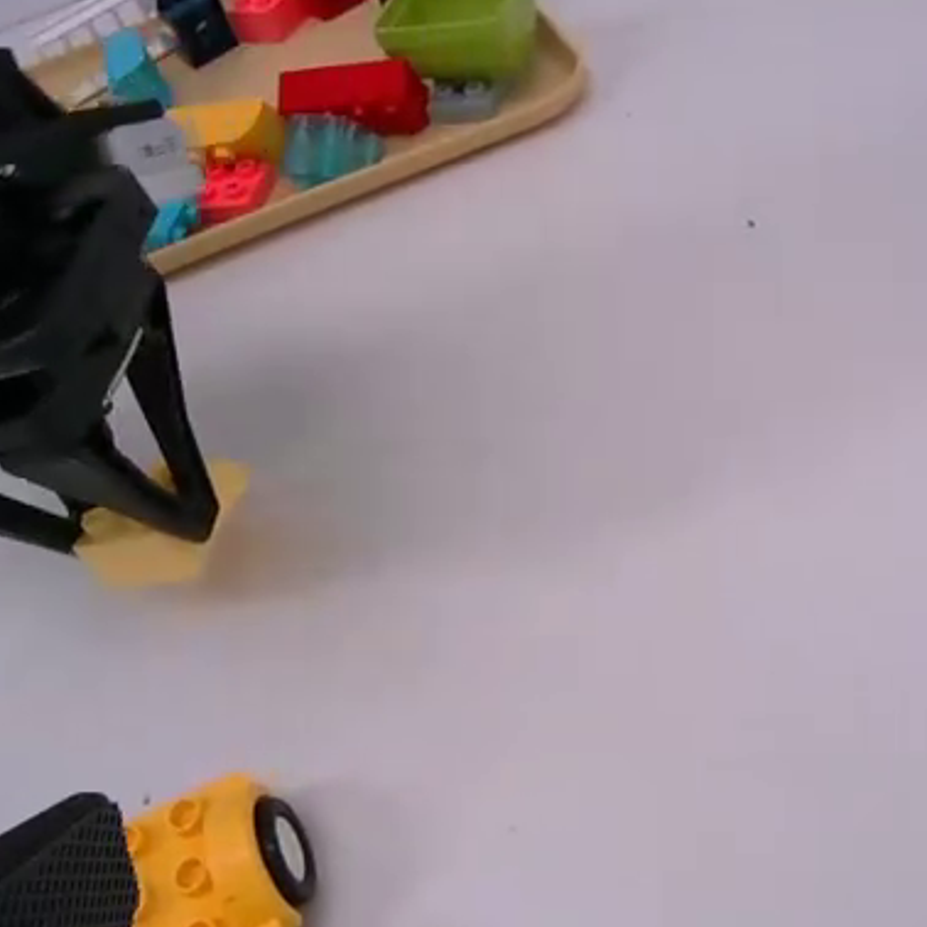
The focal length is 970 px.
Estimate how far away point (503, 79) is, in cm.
45.5
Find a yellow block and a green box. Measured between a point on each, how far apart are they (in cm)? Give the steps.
Yellow block: pixel (239, 128), depth ~ 44.4 cm
Green box: pixel (457, 18), depth ~ 46.5 cm
Difference in the image plane ~ 11.6 cm
Depth difference = 46.5 - 44.4 = 2.1 cm
Distance = sqrt(difference in the image plane**2 + depth difference**2) = sqrt(11.6**2 + 2.1**2) = 11.8 cm
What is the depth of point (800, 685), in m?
0.253
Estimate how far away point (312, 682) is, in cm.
28.3
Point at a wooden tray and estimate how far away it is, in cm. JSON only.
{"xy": [248, 72], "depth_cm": 54.3}
